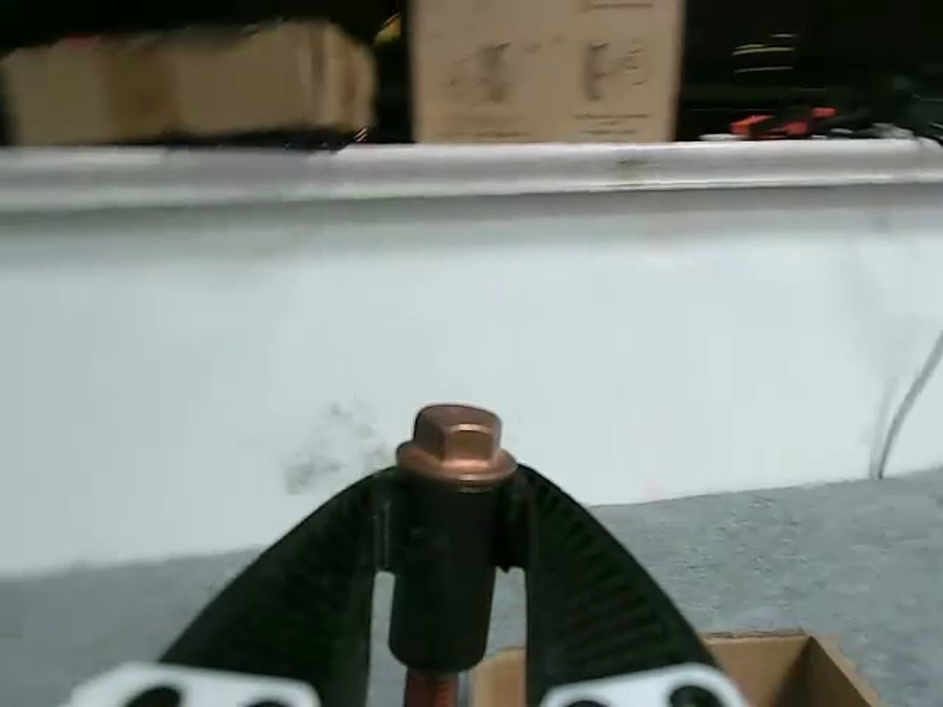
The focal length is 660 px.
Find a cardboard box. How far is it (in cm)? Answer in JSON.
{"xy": [509, 69], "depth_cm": 45.3}
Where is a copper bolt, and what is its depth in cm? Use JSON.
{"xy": [453, 445], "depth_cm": 11.2}
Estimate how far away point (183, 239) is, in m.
0.414
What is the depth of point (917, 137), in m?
0.466
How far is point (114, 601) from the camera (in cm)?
40.6
